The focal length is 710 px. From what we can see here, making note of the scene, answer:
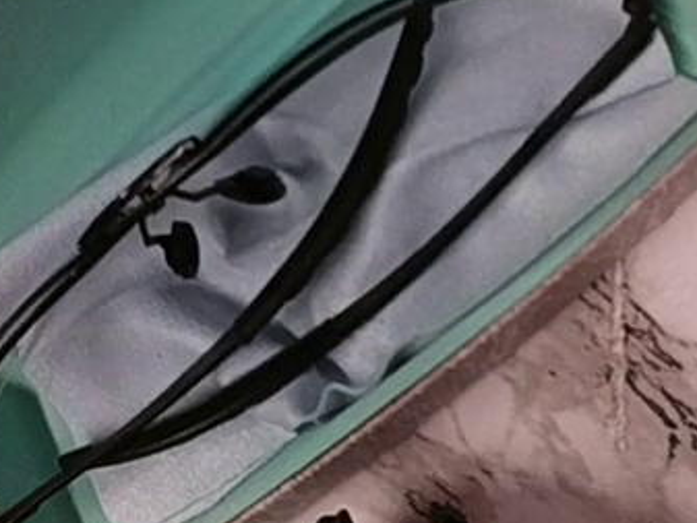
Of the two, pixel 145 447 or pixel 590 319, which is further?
pixel 145 447

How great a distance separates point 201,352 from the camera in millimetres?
118

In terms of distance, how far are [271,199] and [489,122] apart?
1.51 inches

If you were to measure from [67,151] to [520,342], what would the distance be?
82mm

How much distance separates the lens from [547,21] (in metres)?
0.105

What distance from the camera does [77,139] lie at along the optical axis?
0.387 feet

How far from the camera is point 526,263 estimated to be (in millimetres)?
94

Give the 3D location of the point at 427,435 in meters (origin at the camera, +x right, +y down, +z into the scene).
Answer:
(0.012, 0.027, 0.106)

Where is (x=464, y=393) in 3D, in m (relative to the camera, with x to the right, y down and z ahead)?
(0.017, 0.020, 0.105)

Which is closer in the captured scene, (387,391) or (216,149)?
(387,391)

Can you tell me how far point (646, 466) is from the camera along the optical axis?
0.297 ft

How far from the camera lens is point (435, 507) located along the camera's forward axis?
0.103 meters

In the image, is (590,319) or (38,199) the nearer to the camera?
(590,319)

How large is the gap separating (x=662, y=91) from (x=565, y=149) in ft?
0.057

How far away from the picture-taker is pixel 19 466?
0.131m

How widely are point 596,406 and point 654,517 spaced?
0.060 ft

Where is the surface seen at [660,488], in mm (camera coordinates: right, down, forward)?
(42, 32, 89)

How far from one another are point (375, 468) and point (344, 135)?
0.176ft

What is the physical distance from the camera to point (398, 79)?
0.110 meters

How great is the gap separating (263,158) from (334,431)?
0.158 feet

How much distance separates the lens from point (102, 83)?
0.112 m
